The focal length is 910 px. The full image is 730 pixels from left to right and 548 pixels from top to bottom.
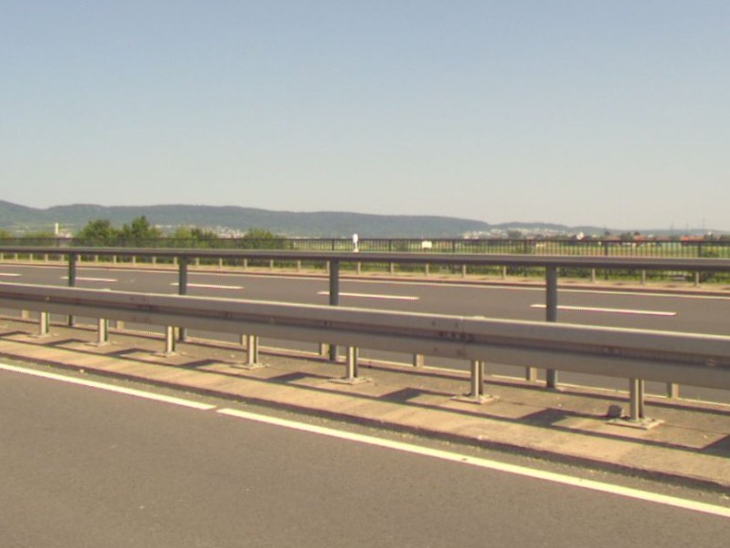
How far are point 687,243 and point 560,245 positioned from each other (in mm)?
3551

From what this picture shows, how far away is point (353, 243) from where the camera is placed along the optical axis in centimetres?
2753

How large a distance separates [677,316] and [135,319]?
10.4m

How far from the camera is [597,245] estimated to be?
2305 centimetres

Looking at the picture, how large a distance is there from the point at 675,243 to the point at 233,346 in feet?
42.0

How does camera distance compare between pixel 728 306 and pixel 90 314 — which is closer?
pixel 90 314

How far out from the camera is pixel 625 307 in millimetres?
17958

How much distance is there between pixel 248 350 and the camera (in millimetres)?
12695

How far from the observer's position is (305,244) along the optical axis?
30.5 meters

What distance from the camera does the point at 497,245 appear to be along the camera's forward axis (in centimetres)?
2527

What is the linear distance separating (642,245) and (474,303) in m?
5.51

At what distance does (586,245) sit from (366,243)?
25.5 feet

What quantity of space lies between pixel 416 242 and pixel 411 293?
515 cm

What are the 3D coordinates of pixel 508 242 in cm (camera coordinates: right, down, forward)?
(400, -86, 2497)

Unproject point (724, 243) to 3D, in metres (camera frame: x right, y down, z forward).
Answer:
(8.44, -0.69, 20.93)

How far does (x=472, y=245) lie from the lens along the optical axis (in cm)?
2599

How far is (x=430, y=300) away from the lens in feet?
66.9

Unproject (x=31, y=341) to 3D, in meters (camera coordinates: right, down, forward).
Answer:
(-3.99, 0.77, 11.20)

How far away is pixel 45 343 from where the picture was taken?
36.3 feet
